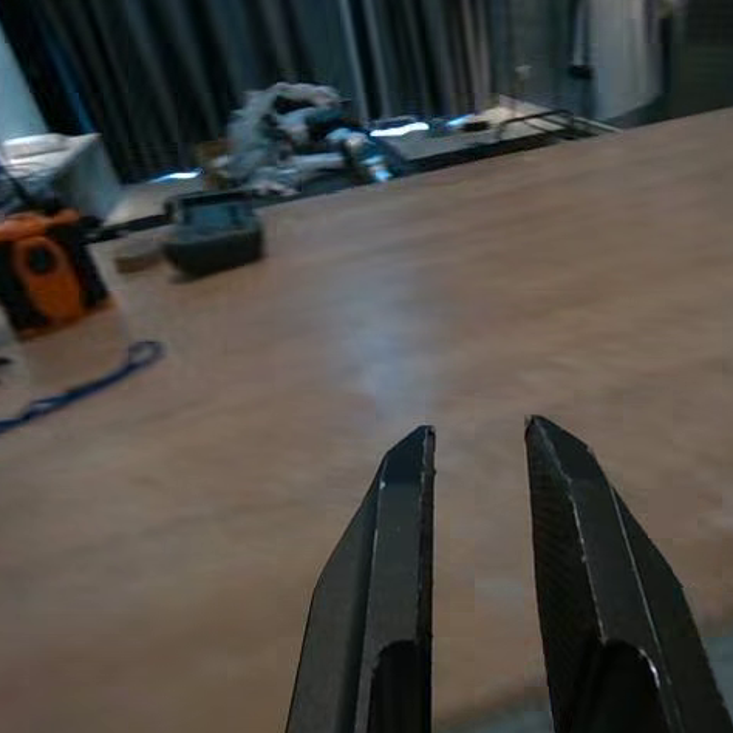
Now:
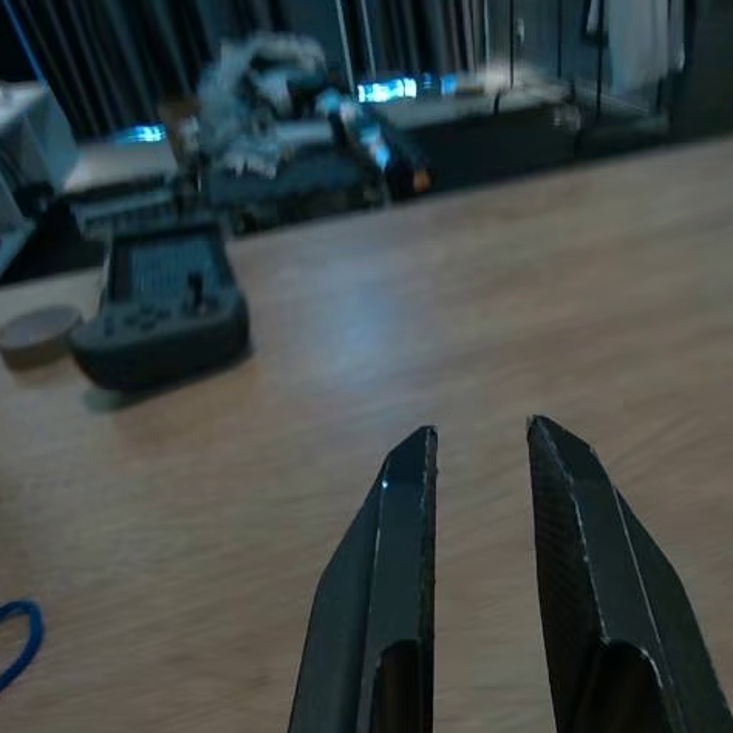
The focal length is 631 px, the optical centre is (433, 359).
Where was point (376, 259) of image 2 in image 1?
[348, 209]
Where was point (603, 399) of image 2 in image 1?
[458, 256]
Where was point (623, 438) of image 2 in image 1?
[461, 268]
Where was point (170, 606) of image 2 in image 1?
[222, 332]
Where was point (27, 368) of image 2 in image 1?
[130, 272]
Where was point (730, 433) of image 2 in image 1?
[517, 263]
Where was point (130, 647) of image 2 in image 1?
[204, 342]
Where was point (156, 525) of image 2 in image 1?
[214, 312]
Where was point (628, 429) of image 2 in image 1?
[465, 265]
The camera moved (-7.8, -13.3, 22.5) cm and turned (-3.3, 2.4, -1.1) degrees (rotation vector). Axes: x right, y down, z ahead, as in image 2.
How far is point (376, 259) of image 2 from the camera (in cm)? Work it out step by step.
Match in image 1: (348, 209)
Lens distortion: small
Without the rotation = (348, 209) rotated by (3.3, -2.4, 1.1) degrees = (323, 167)
Disparity in y = 167 - 259 = -92 px
Pixels from centre = 167 - 359 = -192 px
Depth = (focal length * move down - pixels from centre * move ahead) / disparity = (631 * (-13.3) - (-192) * 22.5) / (-92) = (-8392.3 - (-4320)) / (-92) = -4072.3 / (-92) = 44.3 cm
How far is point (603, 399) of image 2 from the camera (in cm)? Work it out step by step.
Match in image 1: (458, 256)
Lens distortion: small
Without the rotation = (458, 256) rotated by (3.3, -2.4, 1.1) degrees = (434, 219)
Disparity in y = 219 - 399 = -180 px
Pixels from centre = 219 - 359 = -140 px
Depth = (focal length * move down - pixels from centre * move ahead) / disparity = (631 * (-13.3) - (-140) * 22.5) / (-180) = (-8392.3 - (-3150)) / (-180) = -5242.3 / (-180) = 29.1 cm
